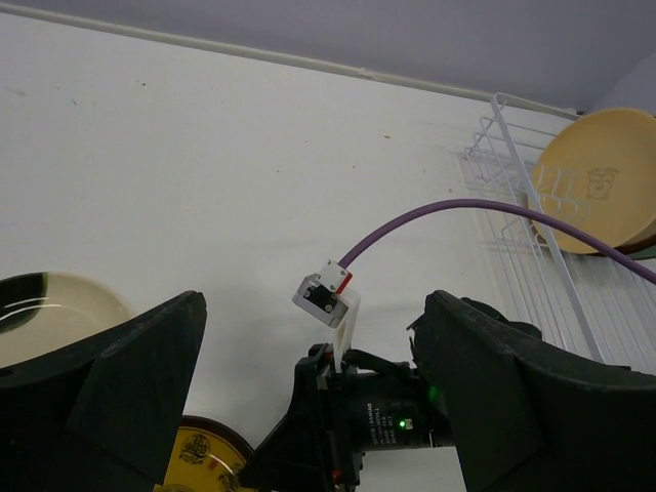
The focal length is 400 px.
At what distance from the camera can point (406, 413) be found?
27.2cm

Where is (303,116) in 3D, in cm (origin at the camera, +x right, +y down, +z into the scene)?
(-3.8, -19.2, 56.8)

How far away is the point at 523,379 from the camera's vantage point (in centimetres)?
7.6

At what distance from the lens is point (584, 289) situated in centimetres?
59.0

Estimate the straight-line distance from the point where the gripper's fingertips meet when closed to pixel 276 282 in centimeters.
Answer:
28.3

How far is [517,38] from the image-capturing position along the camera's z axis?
701 millimetres

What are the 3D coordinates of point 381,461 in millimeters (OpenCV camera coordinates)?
(48, 196, 373)

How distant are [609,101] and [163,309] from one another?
1046 mm

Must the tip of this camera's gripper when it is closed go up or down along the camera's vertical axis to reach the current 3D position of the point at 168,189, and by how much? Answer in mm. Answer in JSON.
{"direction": "up", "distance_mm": 85}

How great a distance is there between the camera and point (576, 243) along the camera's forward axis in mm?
544

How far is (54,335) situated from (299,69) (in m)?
0.490

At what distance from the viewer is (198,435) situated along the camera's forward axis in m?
0.329

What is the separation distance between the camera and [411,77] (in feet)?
2.409

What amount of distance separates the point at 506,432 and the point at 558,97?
0.966m

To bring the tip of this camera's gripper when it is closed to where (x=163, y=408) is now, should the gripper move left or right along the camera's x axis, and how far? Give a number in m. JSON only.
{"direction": "left", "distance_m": 0.042}

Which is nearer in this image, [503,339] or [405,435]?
[503,339]

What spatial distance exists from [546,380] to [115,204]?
1.418 feet

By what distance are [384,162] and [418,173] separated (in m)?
0.055

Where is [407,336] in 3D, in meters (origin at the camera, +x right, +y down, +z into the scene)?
(0.086, 0.095, 0.448)

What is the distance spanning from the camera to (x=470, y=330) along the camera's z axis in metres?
0.104

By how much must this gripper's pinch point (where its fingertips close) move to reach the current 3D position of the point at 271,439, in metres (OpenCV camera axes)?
(-0.039, 0.125, 0.151)

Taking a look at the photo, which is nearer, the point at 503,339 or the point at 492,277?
the point at 503,339

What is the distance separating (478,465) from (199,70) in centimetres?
57.9

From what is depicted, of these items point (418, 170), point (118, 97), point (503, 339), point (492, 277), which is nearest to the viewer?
point (503, 339)

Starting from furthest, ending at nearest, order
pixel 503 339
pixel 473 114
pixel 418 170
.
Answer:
pixel 473 114 > pixel 418 170 > pixel 503 339

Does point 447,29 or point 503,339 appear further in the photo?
point 447,29

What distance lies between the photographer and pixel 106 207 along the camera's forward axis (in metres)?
0.403
